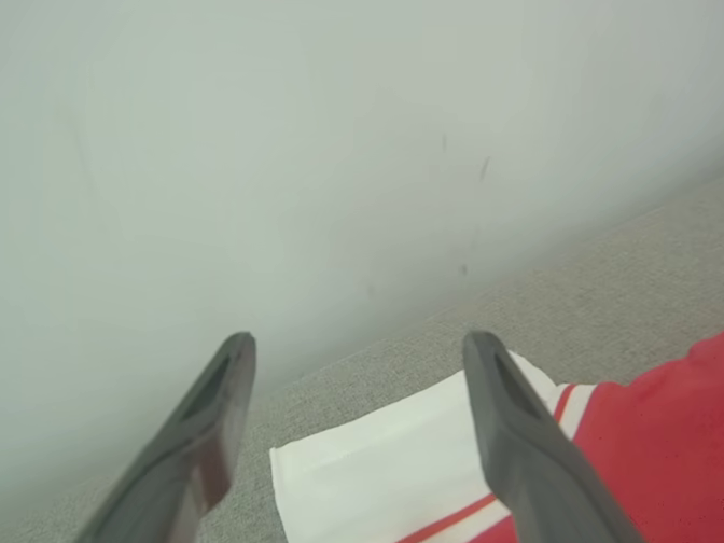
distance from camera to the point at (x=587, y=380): 25.1 cm
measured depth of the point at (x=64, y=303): 35.7 cm
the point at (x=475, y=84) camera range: 39.9 cm
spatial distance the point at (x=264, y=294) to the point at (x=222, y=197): 8.4 cm
